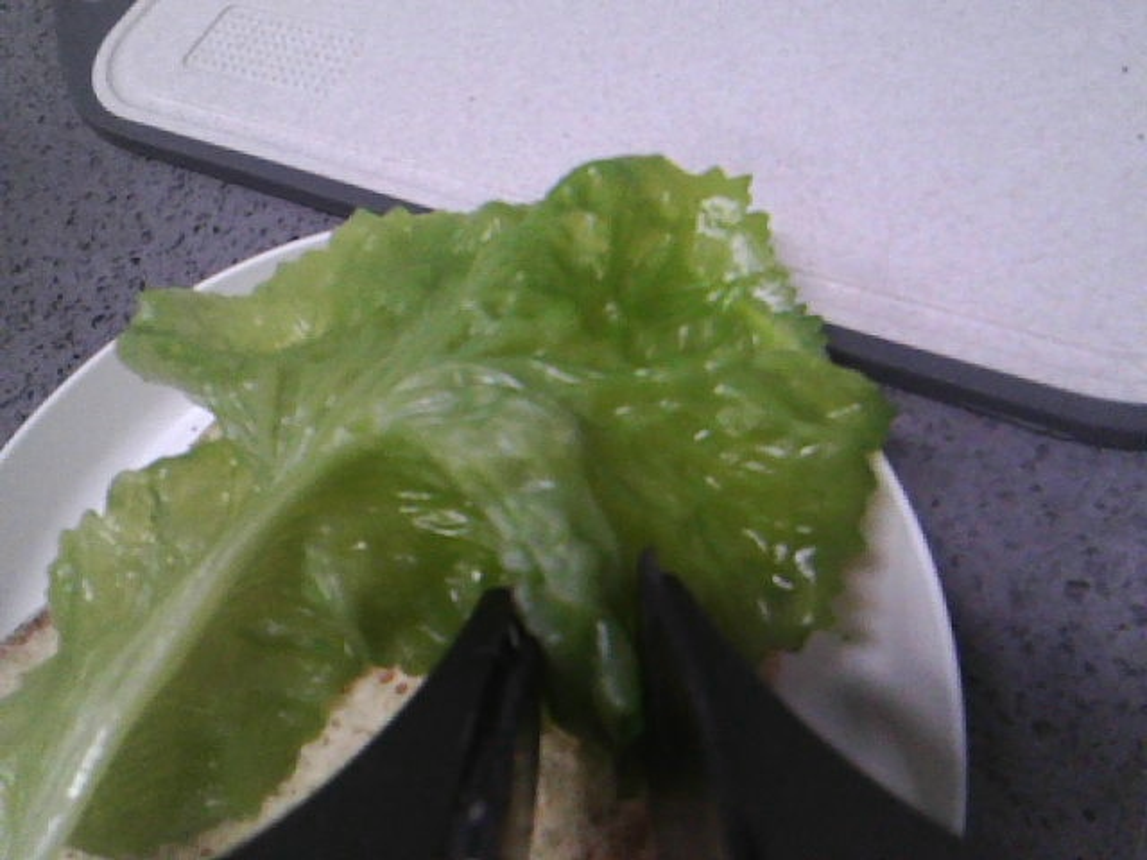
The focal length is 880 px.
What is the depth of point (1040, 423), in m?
0.16
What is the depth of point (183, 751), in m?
0.13
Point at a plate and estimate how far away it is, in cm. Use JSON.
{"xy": [873, 685], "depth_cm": 13.9}
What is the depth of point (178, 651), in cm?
12.7
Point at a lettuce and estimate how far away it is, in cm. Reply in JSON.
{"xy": [495, 395], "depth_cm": 12.0}
